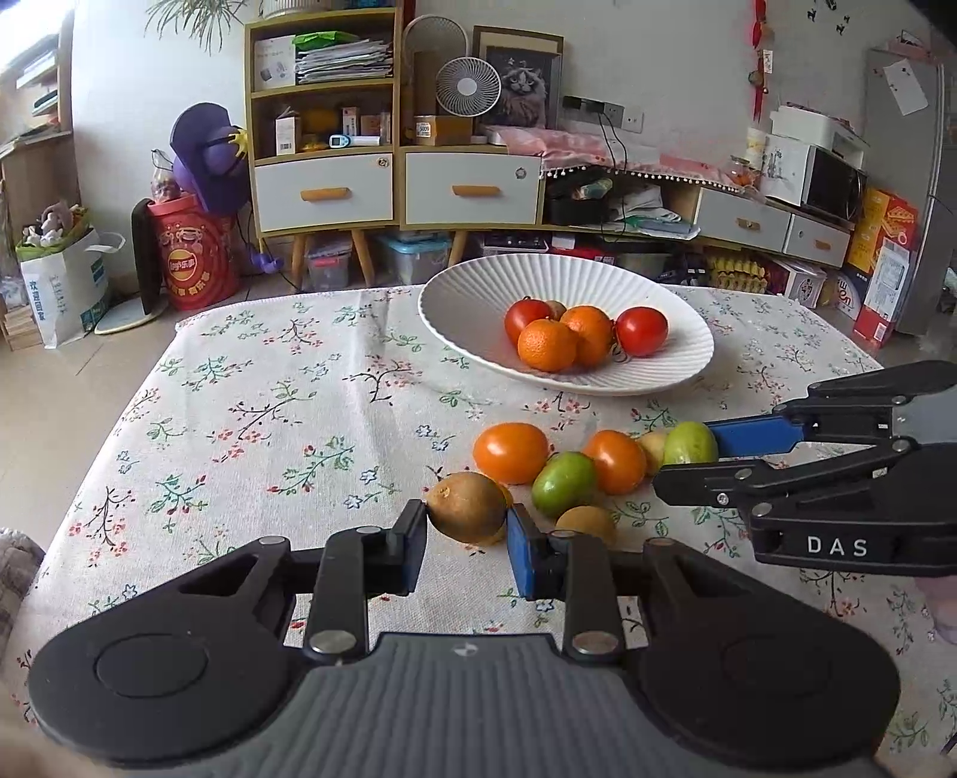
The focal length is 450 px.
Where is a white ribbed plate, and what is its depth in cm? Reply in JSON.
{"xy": [463, 303], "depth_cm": 32.3}
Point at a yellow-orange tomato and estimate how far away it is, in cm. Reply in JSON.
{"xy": [509, 452], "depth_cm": 21.2}
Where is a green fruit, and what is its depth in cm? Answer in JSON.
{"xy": [566, 482], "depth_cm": 19.8}
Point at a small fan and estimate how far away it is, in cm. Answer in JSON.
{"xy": [466, 82], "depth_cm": 97.0}
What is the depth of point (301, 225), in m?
1.03
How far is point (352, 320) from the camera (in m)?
0.35
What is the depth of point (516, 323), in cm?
29.7
